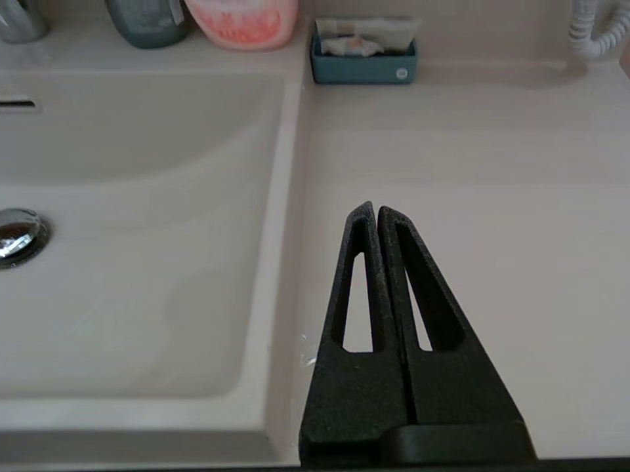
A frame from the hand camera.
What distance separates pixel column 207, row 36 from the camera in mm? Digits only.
448

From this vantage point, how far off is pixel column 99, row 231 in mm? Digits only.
450

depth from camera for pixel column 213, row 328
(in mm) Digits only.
347

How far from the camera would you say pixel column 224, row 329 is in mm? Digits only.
344

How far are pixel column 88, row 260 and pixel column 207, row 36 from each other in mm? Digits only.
257

